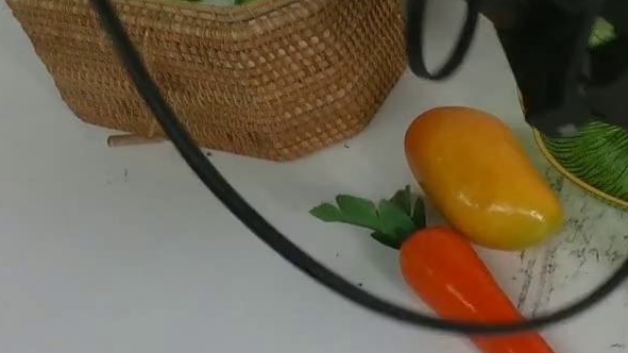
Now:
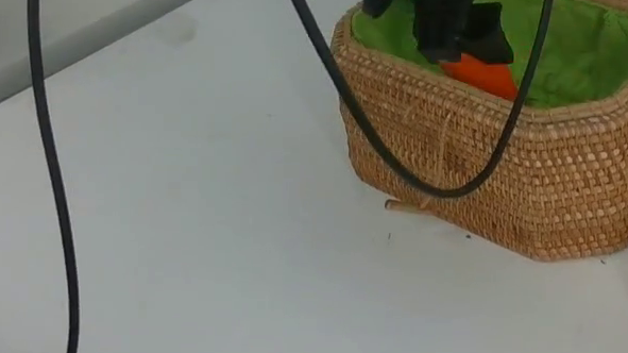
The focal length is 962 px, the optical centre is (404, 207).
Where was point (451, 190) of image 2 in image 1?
[174, 111]
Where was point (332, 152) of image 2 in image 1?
[48, 99]
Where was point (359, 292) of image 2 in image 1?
[106, 239]
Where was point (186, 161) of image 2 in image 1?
out of view
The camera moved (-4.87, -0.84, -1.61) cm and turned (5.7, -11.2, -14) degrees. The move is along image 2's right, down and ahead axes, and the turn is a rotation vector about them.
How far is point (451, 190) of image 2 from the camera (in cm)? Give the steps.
Same point in image 1: (174, 111)
Lens distortion: small
Without the rotation = (174, 111) rotated by (-5.7, 11.2, 14) degrees = (383, 179)
Shift in x = 383 - 451 = -68 px
Pixels from centre = 383 - 404 = -21 px
Depth = (focal length * move right - pixels from centre * move ahead) / shift = (962 * (-4.87) - (-21) * (-1.61)) / (-68) = (-4684.94 - 33.81) / (-68) = -4718.75 / (-68) = 69.4 cm
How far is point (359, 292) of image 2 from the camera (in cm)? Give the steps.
Same point in image 1: (106, 239)
Lens distortion: small
Without the rotation = (106, 239) rotated by (-5.7, 11.2, 14) degrees = (290, 283)
Shift in x = 290 - 359 = -69 px
Pixels from centre = 290 - 404 = -114 px
Depth = (focal length * move right - pixels from centre * move ahead) / shift = (962 * (-4.87) - (-114) * (-1.61)) / (-69) = (-4684.94 - 183.54) / (-69) = -4868.48 / (-69) = 70.6 cm
